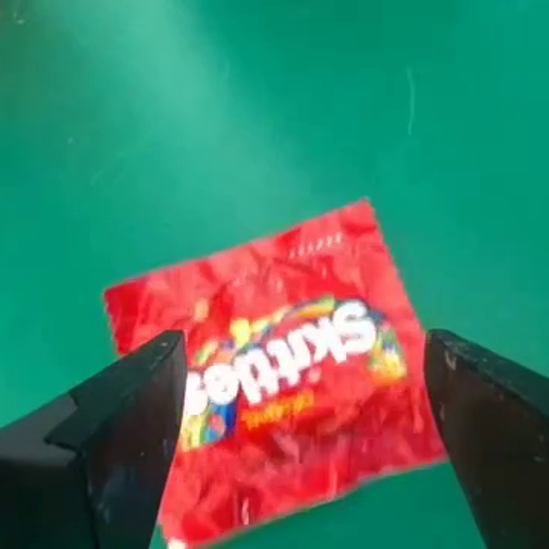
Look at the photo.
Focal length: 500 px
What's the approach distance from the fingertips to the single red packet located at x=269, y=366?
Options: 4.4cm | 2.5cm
2.5cm
